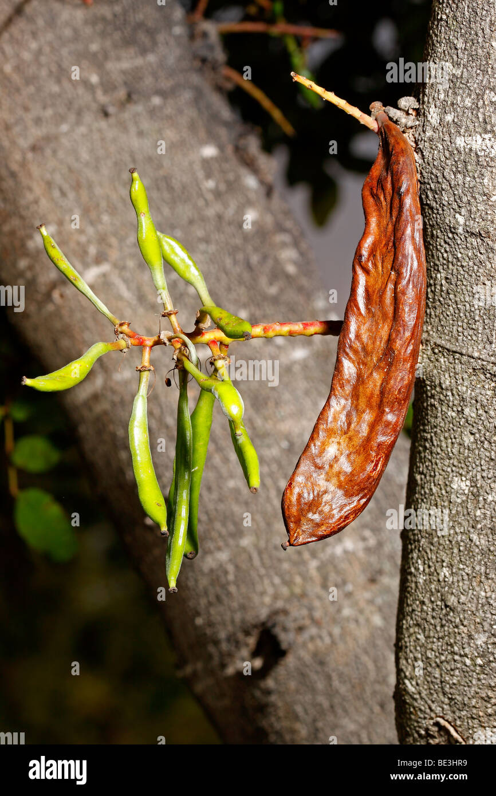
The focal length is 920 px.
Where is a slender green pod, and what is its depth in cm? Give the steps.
Pixel: (180, 488)
Opposite edges: (173, 590), (186, 371)
Size in the image = √((186 − 173)² + (590 − 371)²) = 219 px
Actual size ≈ 7.3 cm
Depth = focal length × actual size / size in the image = 920 × 7.3 / 219 = 30.7 cm
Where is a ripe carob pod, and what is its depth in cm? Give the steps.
Pixel: (369, 356)
Opposite edges: (324, 537), (404, 136)
Size in the image = √((404 − 324)² + (537 − 136)²) = 409 px
Actual size ≈ 13.8 cm
Depth = focal length × actual size / size in the image = 920 × 13.8 / 409 = 31.0 cm
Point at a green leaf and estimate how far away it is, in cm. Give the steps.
Pixel: (44, 524)
Opposite edges: (20, 492), (70, 558)
Size in the image = √((70 − 20)² + (558 − 492)²) = 83 px
Actual size ≈ 5.0 cm
Depth = focal length × actual size / size in the image = 920 × 5.0 / 83 = 55.4 cm
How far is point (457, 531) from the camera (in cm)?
34.8
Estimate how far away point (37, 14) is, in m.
0.508
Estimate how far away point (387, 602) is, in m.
0.489
